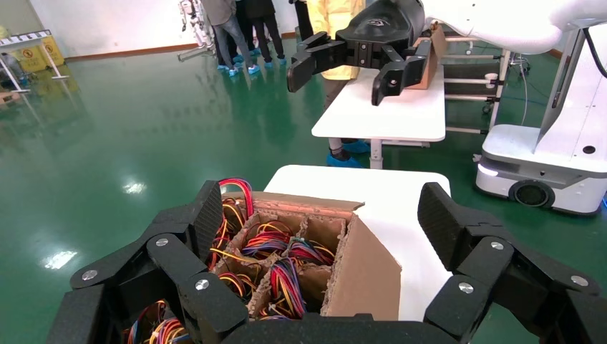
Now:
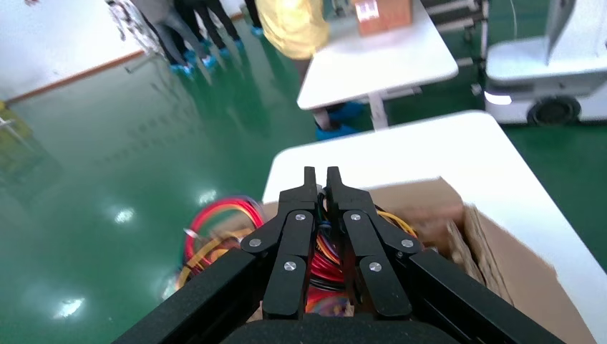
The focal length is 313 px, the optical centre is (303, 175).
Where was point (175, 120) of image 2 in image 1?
[208, 113]
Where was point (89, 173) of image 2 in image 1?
[121, 140]
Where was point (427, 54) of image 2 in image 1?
[425, 118]
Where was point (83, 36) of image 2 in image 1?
[149, 18]
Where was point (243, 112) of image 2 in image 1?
[269, 122]
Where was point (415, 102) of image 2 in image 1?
[419, 155]
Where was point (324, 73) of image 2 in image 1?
[340, 111]
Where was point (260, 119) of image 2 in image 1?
[282, 133]
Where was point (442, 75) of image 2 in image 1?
[429, 138]
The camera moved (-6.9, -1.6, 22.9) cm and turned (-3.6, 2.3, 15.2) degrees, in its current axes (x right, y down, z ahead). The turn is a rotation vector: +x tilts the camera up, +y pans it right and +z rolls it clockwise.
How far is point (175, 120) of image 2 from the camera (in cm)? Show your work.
In image 1: (208, 113)
Lens distortion: small
With the camera's turn undone = (208, 113) rotated by (3.6, -2.3, -15.2) degrees = (177, 121)
Shift in x = 177 - 175 = 2 px, too small to triangulate
Depth by eye ~ 346.3 cm
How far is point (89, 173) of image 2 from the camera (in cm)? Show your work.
In image 1: (121, 140)
Lens distortion: small
With the camera's turn undone = (121, 140) rotated by (3.6, -2.3, -15.2) degrees = (98, 171)
Shift in x = 98 - 89 = 9 px, too small to triangulate
Depth by eye ~ 308.6 cm
